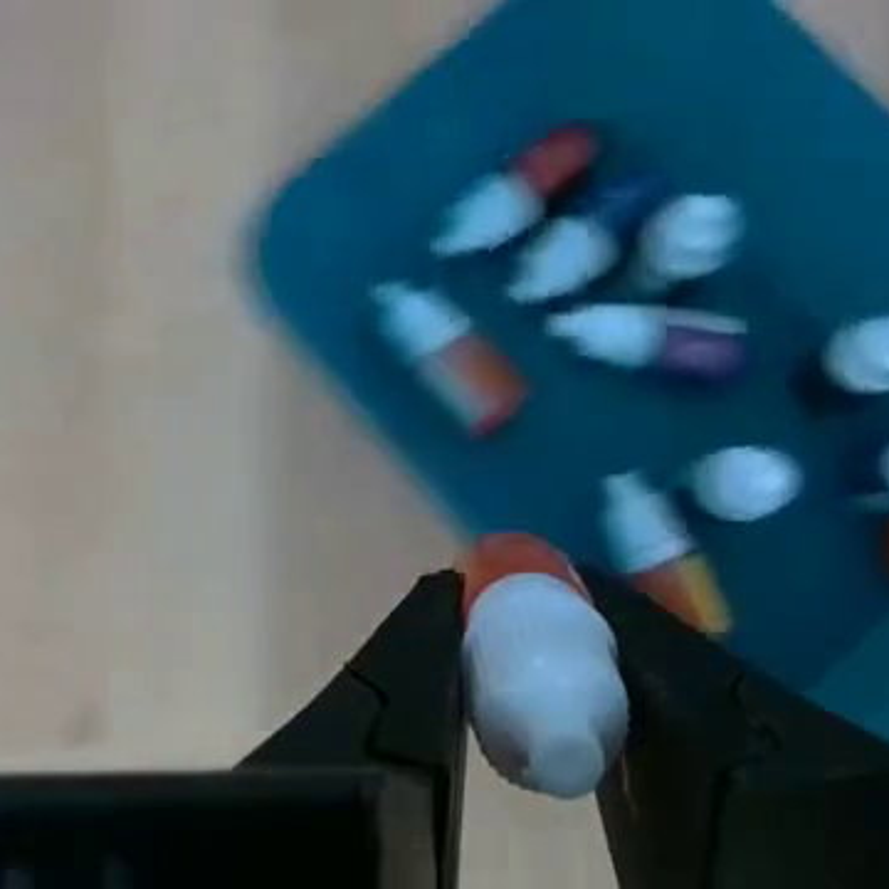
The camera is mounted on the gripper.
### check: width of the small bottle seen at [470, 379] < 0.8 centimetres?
no

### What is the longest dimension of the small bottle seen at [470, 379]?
5.1 centimetres, roughly.

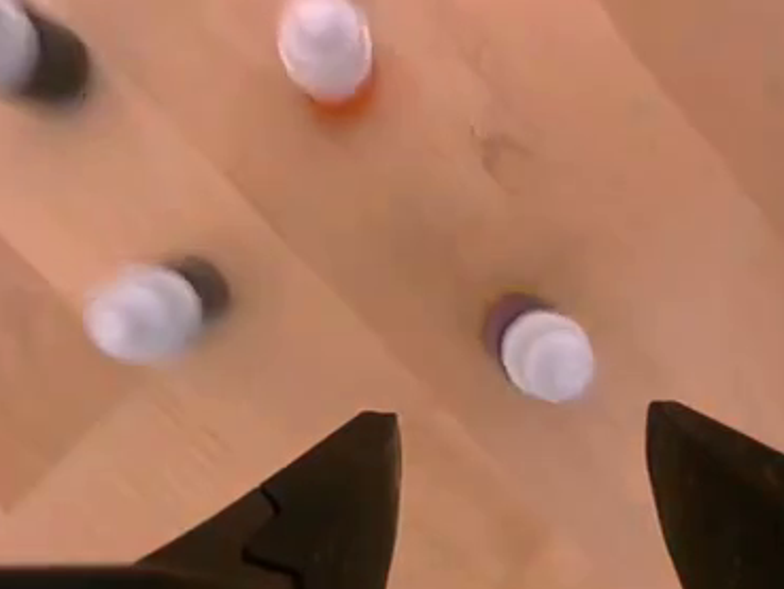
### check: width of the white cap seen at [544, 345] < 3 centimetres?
yes

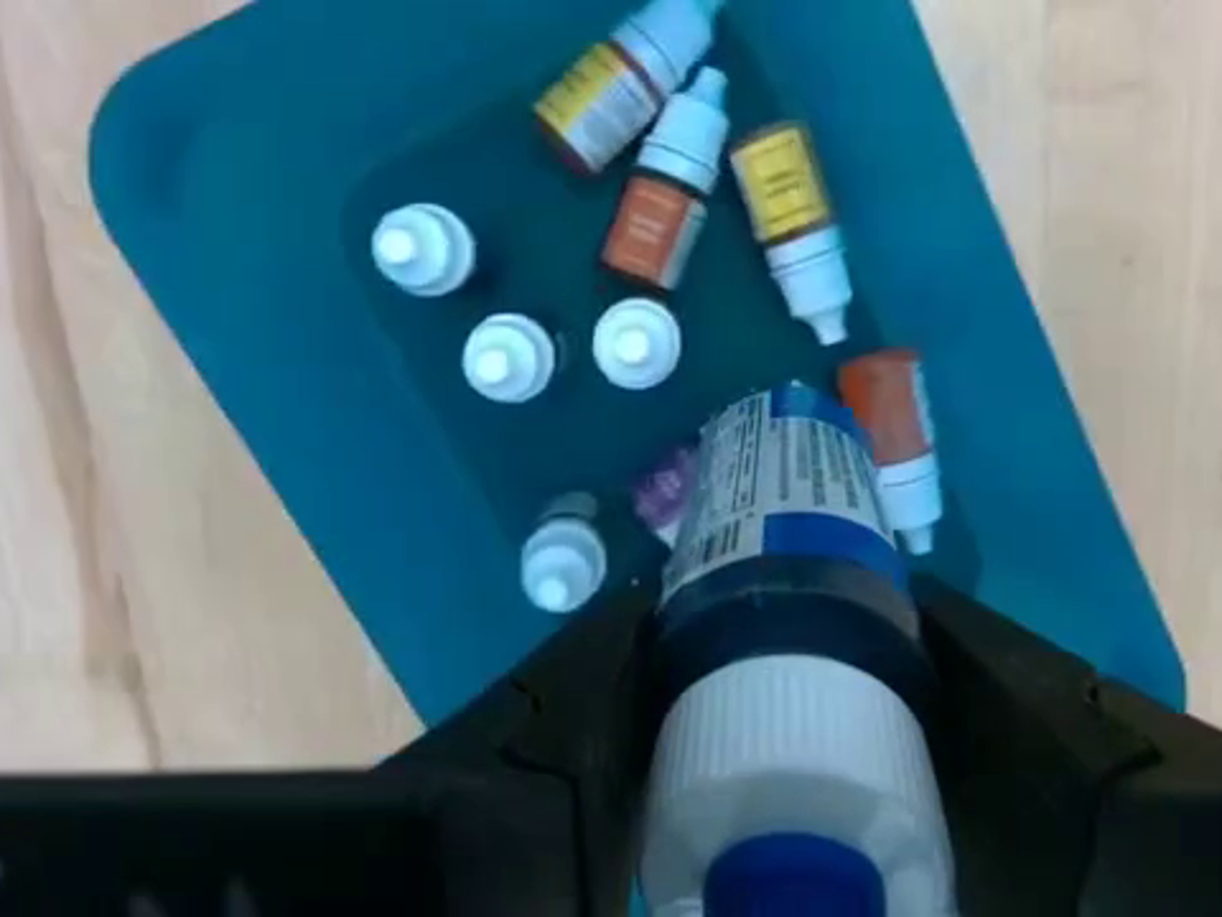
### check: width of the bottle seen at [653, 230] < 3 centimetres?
yes

